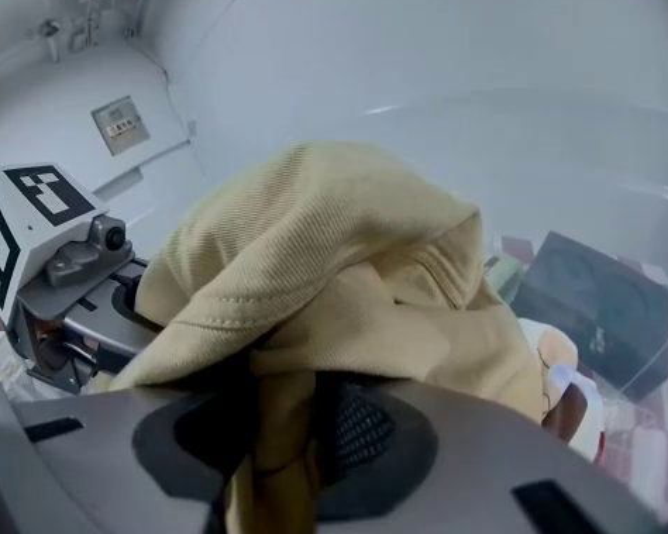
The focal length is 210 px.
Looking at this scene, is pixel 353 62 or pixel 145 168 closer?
pixel 353 62

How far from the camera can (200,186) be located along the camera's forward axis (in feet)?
6.744

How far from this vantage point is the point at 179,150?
1.741 meters

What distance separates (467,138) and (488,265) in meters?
0.887

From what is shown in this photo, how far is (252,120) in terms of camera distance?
1366mm

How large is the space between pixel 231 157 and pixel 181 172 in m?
0.717

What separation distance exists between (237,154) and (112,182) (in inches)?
52.85

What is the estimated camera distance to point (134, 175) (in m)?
1.452

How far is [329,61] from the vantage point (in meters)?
0.889

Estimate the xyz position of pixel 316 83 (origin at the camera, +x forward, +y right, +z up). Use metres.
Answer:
(1.007, -0.056, 1.069)

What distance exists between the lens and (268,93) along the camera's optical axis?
1.161m

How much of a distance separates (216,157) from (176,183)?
56.2 centimetres

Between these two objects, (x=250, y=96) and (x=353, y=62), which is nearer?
(x=353, y=62)

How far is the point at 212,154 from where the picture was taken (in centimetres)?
181.7

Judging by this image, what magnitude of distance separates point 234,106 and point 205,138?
2.118 ft

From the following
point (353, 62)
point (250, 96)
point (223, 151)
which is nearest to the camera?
point (353, 62)

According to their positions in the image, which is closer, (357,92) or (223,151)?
(357,92)

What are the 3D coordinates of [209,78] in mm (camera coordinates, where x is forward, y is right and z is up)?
(1209, -972, 1611)

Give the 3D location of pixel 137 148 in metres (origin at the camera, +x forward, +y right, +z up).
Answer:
(1.375, -1.908, 1.199)

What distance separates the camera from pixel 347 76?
920 mm

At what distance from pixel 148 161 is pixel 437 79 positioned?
2520mm

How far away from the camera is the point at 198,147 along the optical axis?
1.830 m

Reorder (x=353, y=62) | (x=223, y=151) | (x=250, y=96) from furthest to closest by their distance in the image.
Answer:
(x=223, y=151)
(x=250, y=96)
(x=353, y=62)
